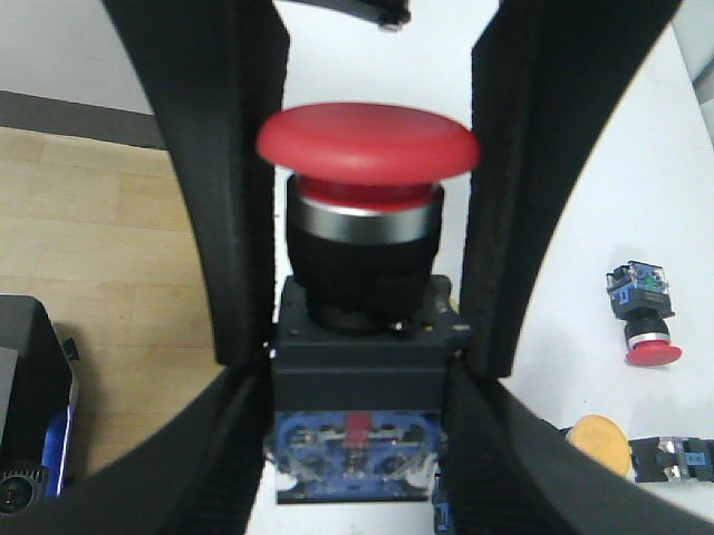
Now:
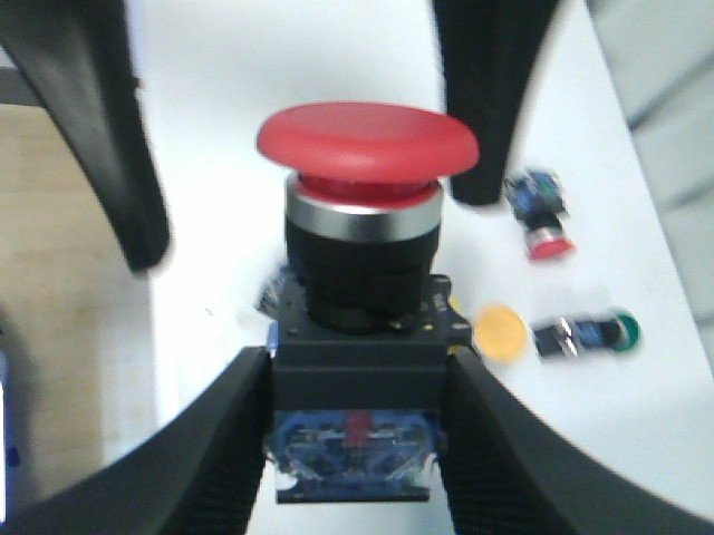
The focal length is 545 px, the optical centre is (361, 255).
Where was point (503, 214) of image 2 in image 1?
[601, 308]
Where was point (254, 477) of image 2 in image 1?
on the gripper
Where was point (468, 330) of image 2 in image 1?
on the gripper
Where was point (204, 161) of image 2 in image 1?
hidden
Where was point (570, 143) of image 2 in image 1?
[678, 236]
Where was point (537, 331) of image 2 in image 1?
[634, 445]
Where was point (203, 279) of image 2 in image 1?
hidden
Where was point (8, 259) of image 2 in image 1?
[95, 289]
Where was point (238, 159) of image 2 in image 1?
hidden
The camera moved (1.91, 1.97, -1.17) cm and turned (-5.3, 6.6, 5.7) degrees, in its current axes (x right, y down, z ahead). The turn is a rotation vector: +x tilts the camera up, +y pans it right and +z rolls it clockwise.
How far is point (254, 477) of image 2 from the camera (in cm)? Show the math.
In image 1: it moves with the camera, so can't triangulate
Estimated depth ≈ 10.0 cm
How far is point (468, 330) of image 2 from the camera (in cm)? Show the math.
In image 1: it moves with the camera, so can't triangulate
Estimated depth ≈ 11.3 cm
